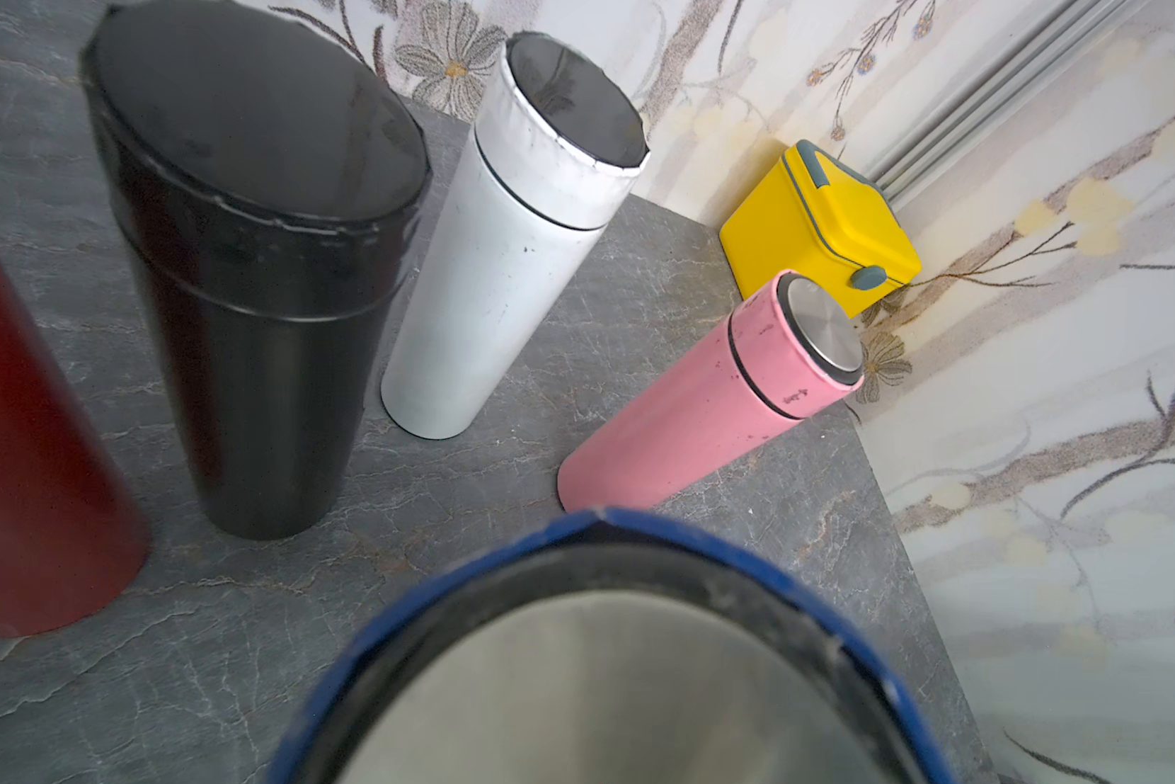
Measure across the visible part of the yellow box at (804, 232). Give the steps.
True span ≈ 23.1 cm
Opposite edges: (767, 174), (856, 314)
Span in pixels = √((856 − 767)² + (314 − 174)²) = 166 px
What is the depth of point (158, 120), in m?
0.087
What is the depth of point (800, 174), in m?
0.576
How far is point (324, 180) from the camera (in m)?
0.101
